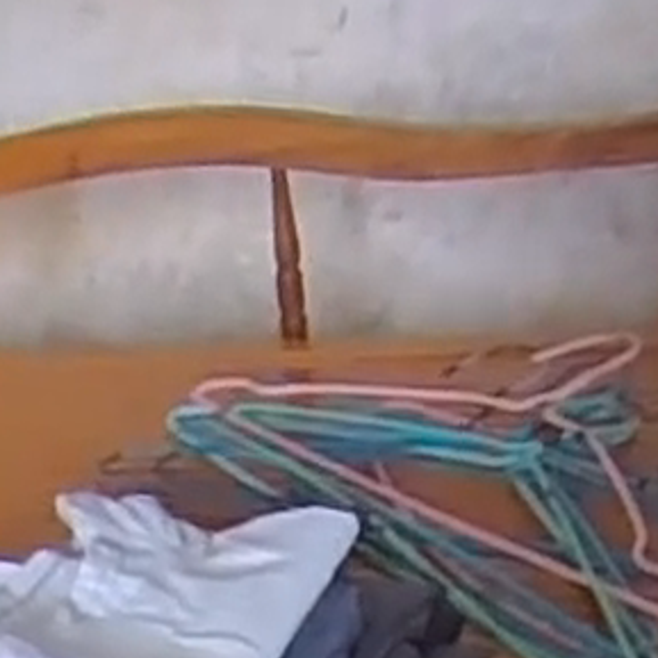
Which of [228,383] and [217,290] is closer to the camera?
[228,383]

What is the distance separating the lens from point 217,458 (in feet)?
3.321

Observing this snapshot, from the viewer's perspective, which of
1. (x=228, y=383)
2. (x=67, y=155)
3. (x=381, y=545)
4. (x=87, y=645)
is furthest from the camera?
(x=67, y=155)

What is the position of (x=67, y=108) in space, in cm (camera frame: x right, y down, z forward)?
(-28.8, -24.3, 186.6)

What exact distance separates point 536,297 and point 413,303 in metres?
0.129

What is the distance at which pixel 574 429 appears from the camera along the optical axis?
97.2 centimetres

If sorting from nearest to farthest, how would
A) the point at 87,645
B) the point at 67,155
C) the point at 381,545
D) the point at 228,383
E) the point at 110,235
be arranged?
the point at 87,645 < the point at 381,545 < the point at 228,383 < the point at 67,155 < the point at 110,235

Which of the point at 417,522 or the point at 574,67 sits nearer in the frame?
the point at 417,522

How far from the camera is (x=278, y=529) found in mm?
754

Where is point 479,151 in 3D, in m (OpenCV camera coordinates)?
(0.105, -0.124, 1.186)

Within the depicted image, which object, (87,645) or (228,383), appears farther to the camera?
(228,383)

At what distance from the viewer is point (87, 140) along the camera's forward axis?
3.982 ft

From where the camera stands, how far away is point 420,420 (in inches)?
40.10

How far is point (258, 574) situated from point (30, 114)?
4.043ft

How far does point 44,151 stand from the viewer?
122.2 cm

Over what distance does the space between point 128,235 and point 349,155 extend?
54.3 cm

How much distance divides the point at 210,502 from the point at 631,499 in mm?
244

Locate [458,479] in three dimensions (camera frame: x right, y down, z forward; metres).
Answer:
(0.074, 0.086, 0.970)

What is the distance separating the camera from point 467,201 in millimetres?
1663

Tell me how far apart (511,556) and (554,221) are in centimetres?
85.0

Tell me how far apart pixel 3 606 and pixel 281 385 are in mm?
389

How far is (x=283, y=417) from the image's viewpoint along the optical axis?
1051mm

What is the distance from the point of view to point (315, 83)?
1.789 m
